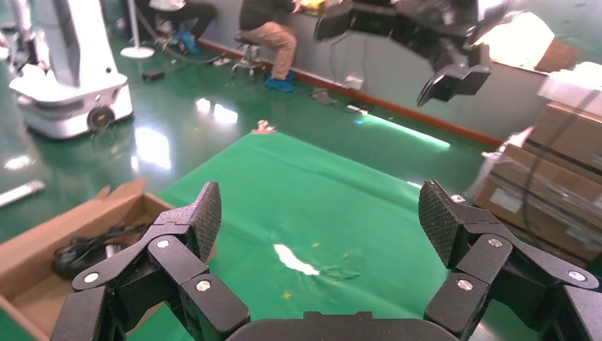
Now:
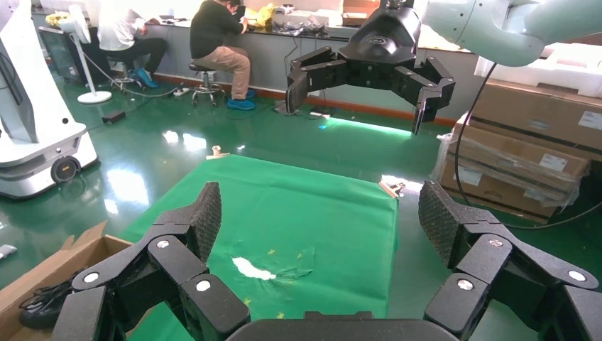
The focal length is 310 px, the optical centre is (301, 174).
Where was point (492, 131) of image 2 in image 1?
[546, 159]
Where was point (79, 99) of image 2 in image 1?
[122, 52]
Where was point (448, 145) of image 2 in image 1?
[493, 164]
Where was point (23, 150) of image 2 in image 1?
[65, 93]
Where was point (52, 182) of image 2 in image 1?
[86, 128]
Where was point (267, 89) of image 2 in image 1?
[308, 73]
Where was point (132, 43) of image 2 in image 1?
[182, 5]
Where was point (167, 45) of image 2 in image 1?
[216, 12]
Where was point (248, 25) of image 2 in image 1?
[301, 6]
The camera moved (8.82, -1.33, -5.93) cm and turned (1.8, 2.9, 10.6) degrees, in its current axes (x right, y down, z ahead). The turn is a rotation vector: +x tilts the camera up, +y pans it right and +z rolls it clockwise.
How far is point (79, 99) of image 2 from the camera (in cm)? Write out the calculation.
In image 1: (122, 52)
Lens distortion: small
Without the rotation = (122, 52) rotated by (-1.8, -2.9, -10.6) degrees = (83, 96)
Disparity in x = 83 - 79 = 4 px, too small to triangulate
Depth by eye ~ 329.6 cm
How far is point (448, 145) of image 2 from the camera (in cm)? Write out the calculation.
In image 1: (493, 164)
Lens distortion: small
Without the rotation = (493, 164) rotated by (-1.8, -2.9, -10.6) degrees = (468, 141)
Disparity in x = 468 - 448 = 20 px
Pixels from centre = 468 - 301 = 167 px
Depth = (focal length * move right - pixels from centre * move ahead) / disparity = (310 * 8.82 - 167 * (-5.93)) / 20 = (2734.2 - (-990.31)) / 20 = 3724.51 / 20 = 186.2 cm
